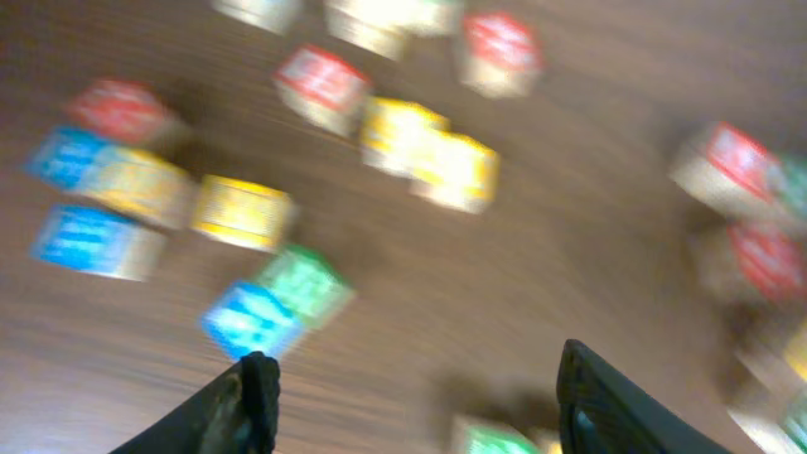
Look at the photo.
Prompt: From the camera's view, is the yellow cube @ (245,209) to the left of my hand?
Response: Yes

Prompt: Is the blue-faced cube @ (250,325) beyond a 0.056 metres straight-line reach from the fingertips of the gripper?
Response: Yes

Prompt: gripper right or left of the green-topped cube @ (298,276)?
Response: right

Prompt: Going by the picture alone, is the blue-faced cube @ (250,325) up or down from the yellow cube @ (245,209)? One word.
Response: down

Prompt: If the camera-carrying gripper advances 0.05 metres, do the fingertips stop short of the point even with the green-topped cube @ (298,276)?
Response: Yes

